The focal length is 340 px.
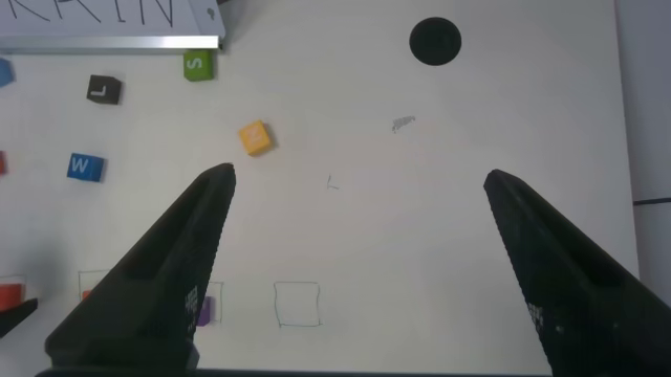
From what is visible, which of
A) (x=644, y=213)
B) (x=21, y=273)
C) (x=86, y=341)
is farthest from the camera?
(x=21, y=273)

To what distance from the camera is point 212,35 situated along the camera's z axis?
0.392m

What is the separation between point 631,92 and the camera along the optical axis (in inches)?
14.48

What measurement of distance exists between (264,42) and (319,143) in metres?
0.141

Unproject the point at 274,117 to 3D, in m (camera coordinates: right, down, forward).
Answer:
(-0.068, -0.087, 0.395)

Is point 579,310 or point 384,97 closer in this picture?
point 579,310

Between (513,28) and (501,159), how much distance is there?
0.502 feet

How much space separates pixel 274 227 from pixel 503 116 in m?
0.285

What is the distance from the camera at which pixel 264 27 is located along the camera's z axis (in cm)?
40.6

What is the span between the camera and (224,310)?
0.379m

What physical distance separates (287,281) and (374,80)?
24.8 cm

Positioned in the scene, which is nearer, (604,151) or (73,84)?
(604,151)

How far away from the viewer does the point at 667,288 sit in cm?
34.8

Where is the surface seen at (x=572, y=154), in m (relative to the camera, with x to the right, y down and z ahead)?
(0.263, -0.042, 0.369)

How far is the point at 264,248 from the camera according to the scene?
382 millimetres

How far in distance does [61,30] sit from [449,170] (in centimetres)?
48.2

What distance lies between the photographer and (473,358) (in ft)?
1.169

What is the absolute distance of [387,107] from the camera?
0.387 m

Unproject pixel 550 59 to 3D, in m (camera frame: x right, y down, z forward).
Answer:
(0.246, -0.150, 0.380)

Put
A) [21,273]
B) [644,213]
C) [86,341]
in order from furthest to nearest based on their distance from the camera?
[21,273] → [644,213] → [86,341]

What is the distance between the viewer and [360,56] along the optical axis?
0.395 metres

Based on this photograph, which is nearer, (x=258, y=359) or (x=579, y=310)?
(x=579, y=310)

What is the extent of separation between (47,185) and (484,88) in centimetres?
52.8
